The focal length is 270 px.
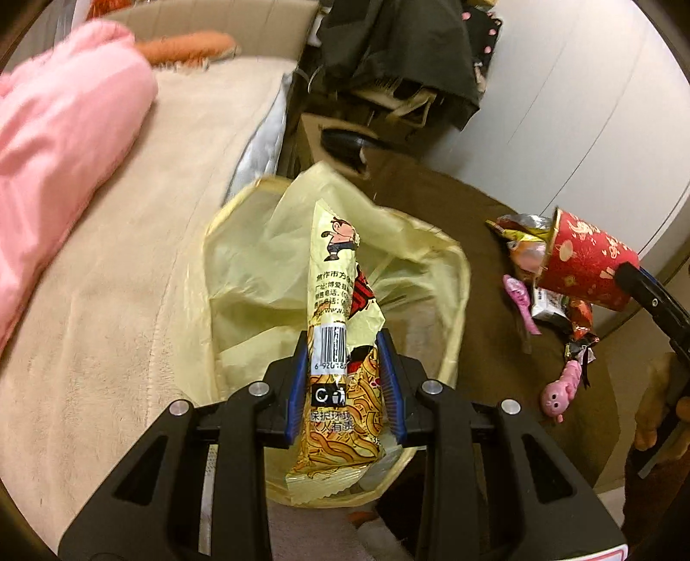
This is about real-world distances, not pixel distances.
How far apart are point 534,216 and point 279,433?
429 mm

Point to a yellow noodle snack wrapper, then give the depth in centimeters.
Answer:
[340, 345], 9.9 centimeters

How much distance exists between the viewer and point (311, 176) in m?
0.200

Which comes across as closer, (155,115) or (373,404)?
(373,404)

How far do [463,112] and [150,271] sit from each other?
121.7 cm

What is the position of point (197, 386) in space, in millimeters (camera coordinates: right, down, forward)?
(-72, 55, 109)

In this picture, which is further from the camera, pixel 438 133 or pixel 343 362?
pixel 438 133

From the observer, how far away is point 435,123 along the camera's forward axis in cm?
101.1

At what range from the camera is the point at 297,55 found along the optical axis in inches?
32.33

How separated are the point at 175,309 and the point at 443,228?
11.71 inches

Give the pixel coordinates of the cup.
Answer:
(582, 263)

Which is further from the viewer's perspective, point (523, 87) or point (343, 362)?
point (523, 87)

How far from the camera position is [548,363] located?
0.790 ft

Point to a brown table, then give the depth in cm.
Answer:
[431,207], 33.0 cm

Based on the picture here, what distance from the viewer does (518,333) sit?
0.812 feet

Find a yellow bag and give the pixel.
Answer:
(254, 267)

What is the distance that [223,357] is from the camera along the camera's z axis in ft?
0.440

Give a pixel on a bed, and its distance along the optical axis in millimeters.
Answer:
(129, 259), 152 millimeters

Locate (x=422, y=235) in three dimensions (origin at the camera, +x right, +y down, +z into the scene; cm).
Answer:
(8.0, -4.0, 25.6)

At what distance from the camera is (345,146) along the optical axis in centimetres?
78.5

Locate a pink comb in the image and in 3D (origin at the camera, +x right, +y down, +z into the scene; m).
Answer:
[522, 302], at (0.212, 0.031, 0.260)

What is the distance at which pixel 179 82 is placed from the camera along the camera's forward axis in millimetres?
423

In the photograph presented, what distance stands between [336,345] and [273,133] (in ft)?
1.288
